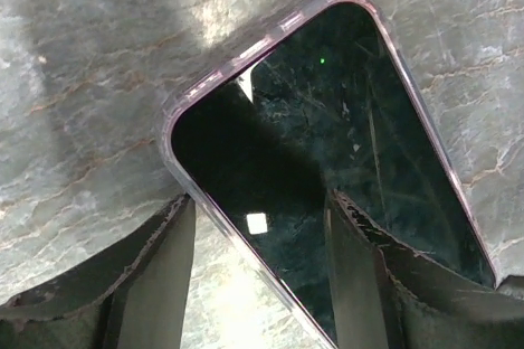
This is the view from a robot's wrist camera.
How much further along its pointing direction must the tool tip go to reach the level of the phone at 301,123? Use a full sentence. For the fingertips to be even with the phone at 301,123, the arm must advance 18 mm.
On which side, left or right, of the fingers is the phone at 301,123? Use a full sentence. Horizontally, the phone at 301,123 is offset from the gripper to the right.
